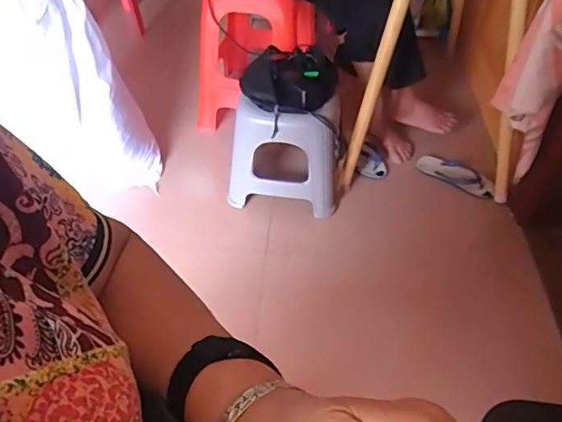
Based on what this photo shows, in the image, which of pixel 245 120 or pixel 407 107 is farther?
pixel 407 107

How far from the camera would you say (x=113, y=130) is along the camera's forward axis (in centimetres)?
141.5

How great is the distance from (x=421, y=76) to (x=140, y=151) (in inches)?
34.06

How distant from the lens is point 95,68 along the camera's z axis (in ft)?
4.326

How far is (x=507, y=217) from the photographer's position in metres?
1.509

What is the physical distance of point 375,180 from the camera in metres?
1.612

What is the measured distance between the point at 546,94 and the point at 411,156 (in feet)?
1.885

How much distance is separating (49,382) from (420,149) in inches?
64.88

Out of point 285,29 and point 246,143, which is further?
point 285,29

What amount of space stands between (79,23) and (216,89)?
0.484 meters

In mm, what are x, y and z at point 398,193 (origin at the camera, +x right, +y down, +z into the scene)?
(368, -55, 1621)

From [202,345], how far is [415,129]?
1.549 meters

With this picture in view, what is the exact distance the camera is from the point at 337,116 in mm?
1340

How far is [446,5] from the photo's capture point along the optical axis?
2.322m

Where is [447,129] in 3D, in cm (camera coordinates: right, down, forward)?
(54.0, -26.5, 167.6)

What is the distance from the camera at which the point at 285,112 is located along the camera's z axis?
126.4 centimetres

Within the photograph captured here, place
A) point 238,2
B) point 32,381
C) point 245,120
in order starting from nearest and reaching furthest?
point 32,381
point 245,120
point 238,2

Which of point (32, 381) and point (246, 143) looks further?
point (246, 143)

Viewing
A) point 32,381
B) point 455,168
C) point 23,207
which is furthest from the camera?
point 455,168

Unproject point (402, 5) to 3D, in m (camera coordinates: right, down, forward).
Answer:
(0.298, -0.502, 1.261)

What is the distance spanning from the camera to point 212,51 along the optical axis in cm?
157.8

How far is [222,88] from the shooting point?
1.615 metres
